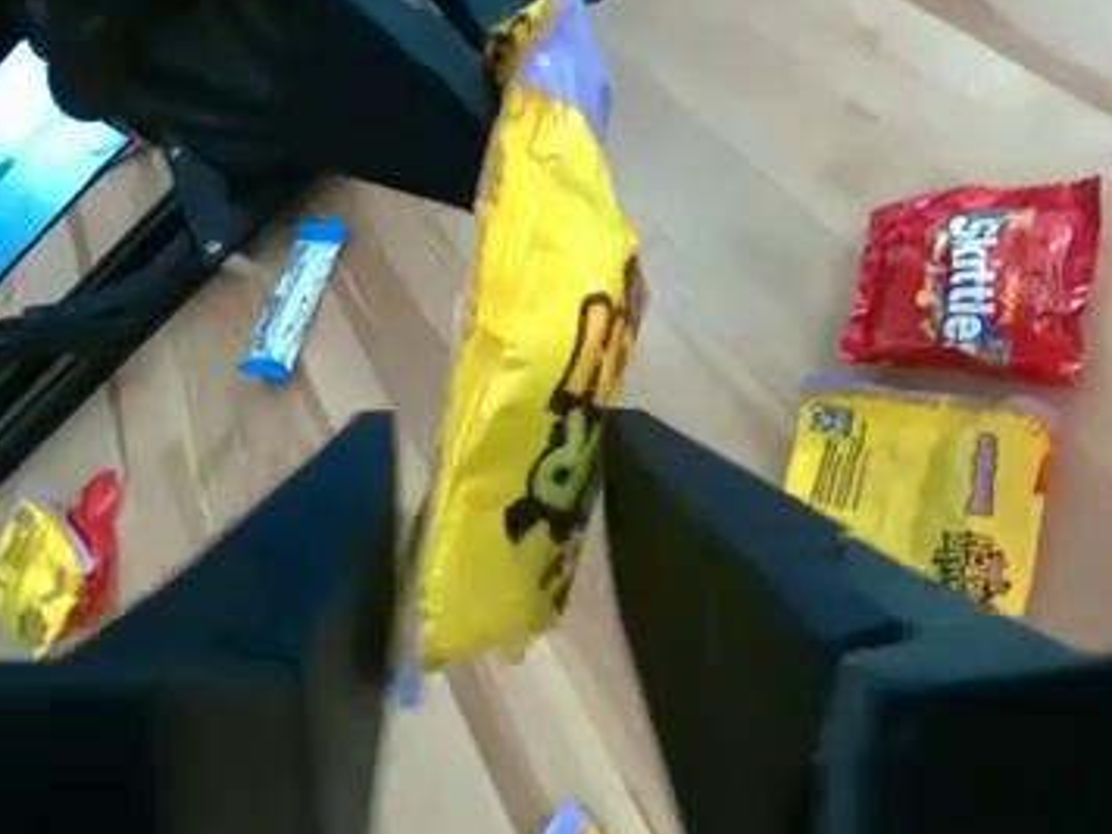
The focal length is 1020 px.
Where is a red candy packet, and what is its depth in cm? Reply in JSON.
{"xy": [979, 251], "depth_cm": 33.4}
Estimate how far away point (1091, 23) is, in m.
0.356
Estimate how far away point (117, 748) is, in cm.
3.5
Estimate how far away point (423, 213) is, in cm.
52.1
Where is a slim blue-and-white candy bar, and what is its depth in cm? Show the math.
Pixel: (320, 232)
Opposite edges: (260, 380), (331, 220)
Apparent span = sqrt((331 - 260)**2 + (380 - 220)**2) = 175 px
Real span ~ 9.4 cm
Distance = focal length * real span / apparent span = 1020 * 9.4 / 175 = 54.8 cm
